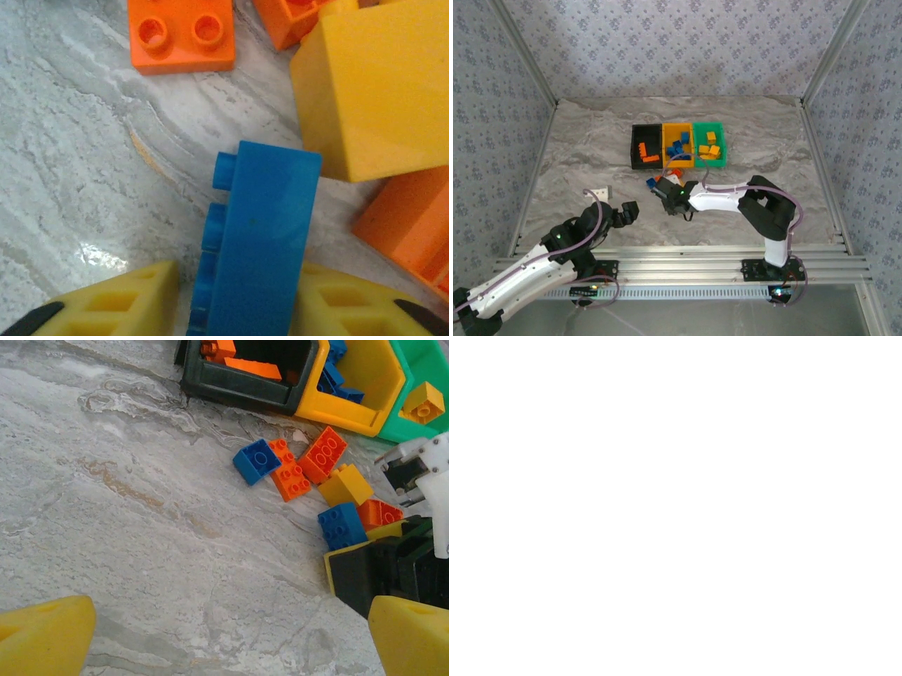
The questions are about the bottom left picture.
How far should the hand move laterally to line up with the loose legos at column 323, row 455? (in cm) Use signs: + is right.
+9.7
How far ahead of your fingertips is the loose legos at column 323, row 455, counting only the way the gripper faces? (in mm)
220
